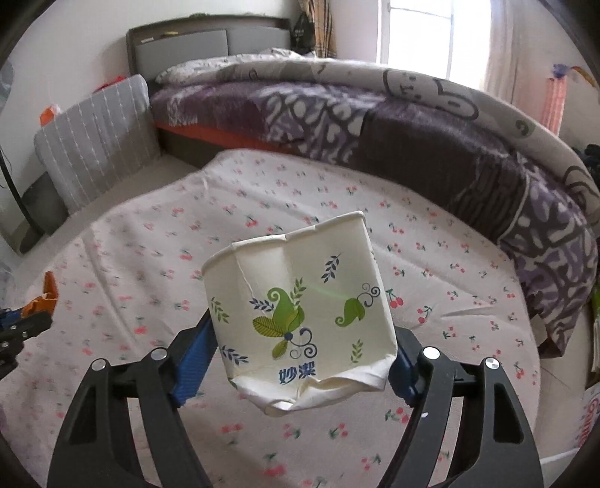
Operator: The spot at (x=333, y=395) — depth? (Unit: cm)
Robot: 7.0 cm from the camera.
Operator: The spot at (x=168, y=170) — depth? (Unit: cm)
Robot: 95.5 cm from the camera.
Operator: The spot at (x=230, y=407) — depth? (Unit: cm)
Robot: 12.6 cm from the camera.
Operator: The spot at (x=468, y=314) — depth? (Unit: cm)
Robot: 15.7 cm from the camera.
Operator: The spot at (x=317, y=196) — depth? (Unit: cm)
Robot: 26.8 cm from the camera.
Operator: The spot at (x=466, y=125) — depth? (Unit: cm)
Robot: 28.6 cm from the camera.
